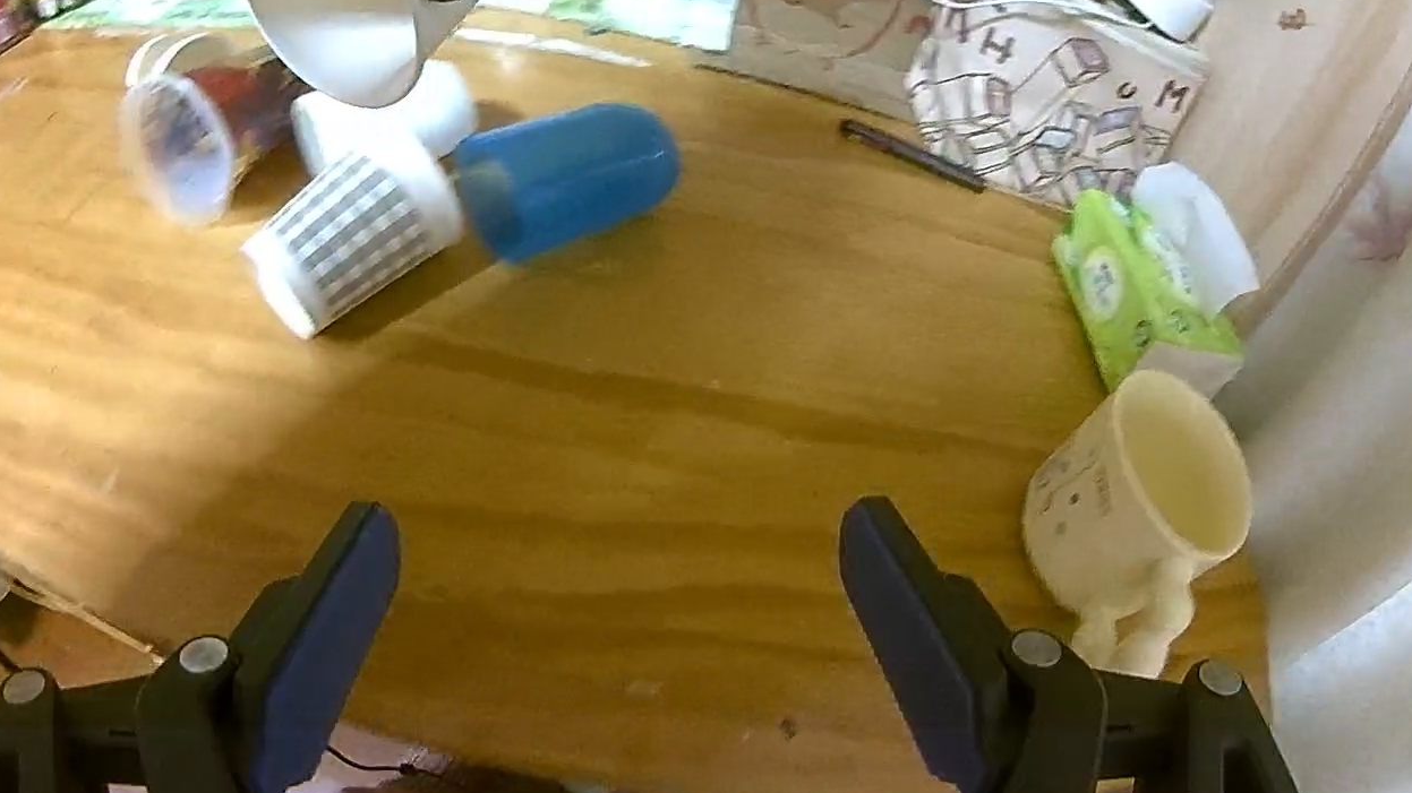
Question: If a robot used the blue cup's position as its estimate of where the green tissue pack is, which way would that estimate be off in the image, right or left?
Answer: left

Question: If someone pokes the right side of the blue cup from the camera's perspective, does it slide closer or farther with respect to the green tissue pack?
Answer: farther

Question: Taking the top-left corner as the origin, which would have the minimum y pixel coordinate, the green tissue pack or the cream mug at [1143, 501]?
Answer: the green tissue pack

